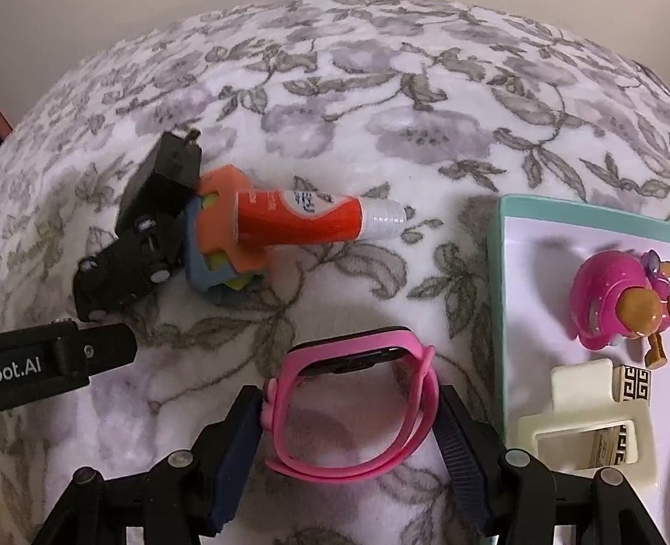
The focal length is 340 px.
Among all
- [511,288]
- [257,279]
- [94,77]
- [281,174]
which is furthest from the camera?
[94,77]

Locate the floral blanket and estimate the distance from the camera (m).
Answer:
[347, 88], 0.219 m

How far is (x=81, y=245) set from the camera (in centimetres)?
19.5

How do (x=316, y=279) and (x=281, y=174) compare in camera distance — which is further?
(x=281, y=174)

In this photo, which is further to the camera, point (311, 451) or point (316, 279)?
point (316, 279)

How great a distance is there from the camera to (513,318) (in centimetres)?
13.0

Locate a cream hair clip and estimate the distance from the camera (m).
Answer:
(587, 423), 0.083 m

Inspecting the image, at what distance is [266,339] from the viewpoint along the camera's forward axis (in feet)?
0.476

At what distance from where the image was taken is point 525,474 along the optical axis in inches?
2.40

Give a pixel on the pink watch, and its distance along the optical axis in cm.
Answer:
[355,407], 12.7 cm

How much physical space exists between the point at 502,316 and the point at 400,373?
0.047 meters

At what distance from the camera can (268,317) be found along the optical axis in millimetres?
150

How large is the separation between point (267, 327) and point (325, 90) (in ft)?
0.568

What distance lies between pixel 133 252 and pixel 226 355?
0.071 meters

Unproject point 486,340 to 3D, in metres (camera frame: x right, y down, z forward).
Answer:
(0.063, 0.028, 0.131)

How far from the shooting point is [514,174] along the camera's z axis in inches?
6.61

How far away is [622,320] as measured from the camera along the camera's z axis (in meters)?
0.092

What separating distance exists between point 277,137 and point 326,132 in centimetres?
3.1

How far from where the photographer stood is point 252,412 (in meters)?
0.099

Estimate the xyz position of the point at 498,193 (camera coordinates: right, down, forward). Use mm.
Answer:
(86, -43, 163)
